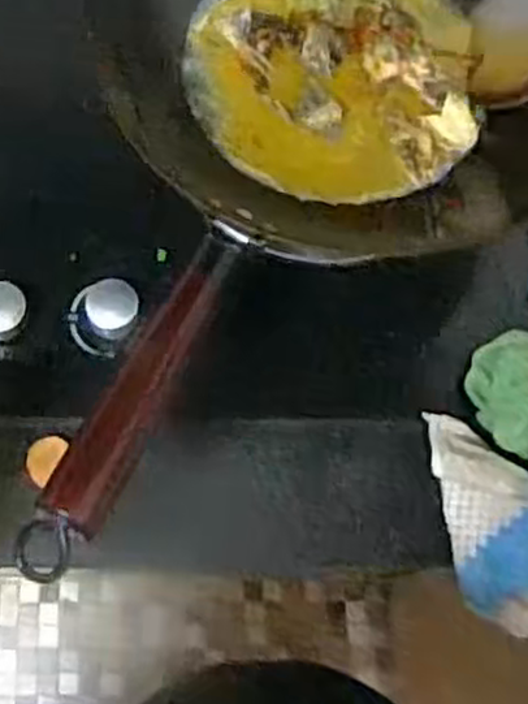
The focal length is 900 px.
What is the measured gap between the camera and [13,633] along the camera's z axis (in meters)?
1.327

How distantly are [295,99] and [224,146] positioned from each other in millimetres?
66

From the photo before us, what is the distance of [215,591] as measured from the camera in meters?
1.345

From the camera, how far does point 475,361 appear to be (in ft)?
2.180

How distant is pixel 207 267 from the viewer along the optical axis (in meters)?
0.505

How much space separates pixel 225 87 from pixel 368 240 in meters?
0.146

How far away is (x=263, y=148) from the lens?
619 millimetres

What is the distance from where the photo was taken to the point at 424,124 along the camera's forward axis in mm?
626

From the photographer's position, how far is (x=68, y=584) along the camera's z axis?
1.346m

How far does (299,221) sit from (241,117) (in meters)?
0.084

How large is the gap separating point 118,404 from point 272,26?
1.071 ft

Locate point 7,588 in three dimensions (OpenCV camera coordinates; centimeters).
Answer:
(-37.8, 34.2, 134.3)

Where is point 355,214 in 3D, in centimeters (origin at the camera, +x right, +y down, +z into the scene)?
(6.3, -9.8, 64.2)

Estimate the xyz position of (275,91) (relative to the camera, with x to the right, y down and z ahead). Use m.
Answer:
(0.008, -0.184, 0.628)

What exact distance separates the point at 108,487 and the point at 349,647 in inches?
39.69

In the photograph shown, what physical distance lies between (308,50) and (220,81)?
0.067m

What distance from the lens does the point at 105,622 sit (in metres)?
1.334

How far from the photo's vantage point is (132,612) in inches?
52.44
